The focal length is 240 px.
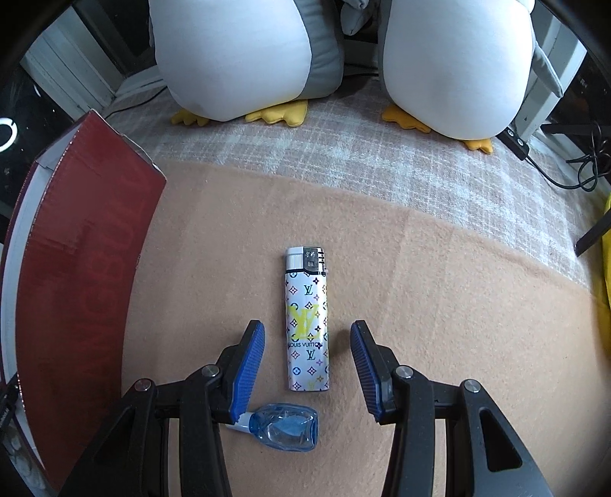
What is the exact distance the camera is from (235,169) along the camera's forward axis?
16.7 cm

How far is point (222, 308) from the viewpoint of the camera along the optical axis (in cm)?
14.3

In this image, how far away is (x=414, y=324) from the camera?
0.415 ft

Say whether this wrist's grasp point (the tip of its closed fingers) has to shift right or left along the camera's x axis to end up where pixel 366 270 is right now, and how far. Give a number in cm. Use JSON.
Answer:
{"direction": "right", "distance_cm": 3.5}

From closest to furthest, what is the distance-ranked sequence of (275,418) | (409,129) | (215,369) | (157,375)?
(215,369) < (275,418) < (157,375) < (409,129)

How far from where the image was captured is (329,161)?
160mm

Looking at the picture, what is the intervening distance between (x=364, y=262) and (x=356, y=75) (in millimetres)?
204

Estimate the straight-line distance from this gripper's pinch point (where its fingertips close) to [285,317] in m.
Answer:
0.02

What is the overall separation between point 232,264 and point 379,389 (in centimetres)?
11.6

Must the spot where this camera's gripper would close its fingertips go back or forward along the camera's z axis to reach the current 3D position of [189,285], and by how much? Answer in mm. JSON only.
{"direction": "forward", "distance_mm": 20}

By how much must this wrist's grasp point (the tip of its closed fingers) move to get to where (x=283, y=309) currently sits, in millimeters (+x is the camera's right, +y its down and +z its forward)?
(-14, -10, 9)

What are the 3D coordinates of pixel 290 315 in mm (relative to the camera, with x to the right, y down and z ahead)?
(-9, 28, 128)

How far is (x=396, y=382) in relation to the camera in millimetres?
72

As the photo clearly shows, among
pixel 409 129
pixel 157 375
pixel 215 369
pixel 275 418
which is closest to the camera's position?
pixel 215 369

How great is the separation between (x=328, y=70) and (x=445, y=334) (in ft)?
0.68

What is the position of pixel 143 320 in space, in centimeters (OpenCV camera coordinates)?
(-12.6, 4.2, 14.8)

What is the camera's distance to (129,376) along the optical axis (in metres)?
0.14

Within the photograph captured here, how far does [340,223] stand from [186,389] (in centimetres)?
12.4

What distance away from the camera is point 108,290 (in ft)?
0.42

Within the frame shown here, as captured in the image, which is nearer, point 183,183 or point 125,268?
point 125,268

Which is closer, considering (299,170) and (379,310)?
(379,310)

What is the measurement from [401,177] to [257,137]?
12.0cm

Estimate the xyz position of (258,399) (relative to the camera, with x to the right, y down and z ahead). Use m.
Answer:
(-0.029, 0.082, 0.127)

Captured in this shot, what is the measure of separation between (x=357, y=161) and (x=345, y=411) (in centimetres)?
16.7

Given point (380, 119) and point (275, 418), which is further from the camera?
point (380, 119)

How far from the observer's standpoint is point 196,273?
151mm

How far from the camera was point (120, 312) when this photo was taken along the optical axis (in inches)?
5.59
